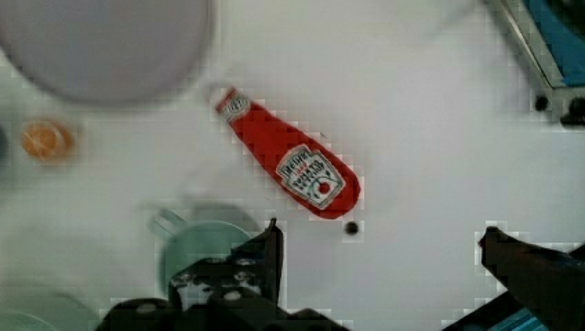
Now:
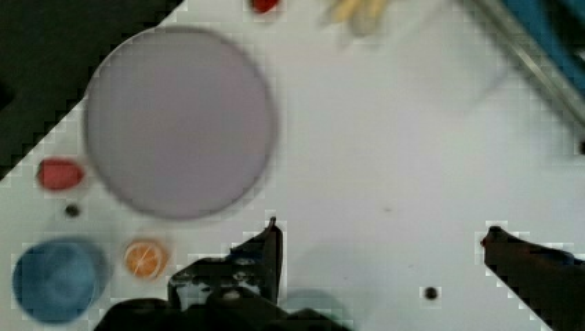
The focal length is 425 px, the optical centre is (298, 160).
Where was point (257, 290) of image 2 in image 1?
on the gripper
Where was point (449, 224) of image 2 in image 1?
out of view
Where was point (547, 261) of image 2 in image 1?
on the gripper
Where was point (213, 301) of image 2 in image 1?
on the gripper
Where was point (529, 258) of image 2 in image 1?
on the gripper
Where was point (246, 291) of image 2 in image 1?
on the gripper
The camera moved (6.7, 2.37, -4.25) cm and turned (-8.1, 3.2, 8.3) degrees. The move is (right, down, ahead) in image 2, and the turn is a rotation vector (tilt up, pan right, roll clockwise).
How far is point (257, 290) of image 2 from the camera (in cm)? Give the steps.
Same point in image 1: it moves with the camera, so can't triangulate
Estimated depth ≈ 10.9 cm
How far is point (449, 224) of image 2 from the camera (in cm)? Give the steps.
Same point in image 1: out of view, so can't triangulate
Estimated depth ≈ 56.4 cm
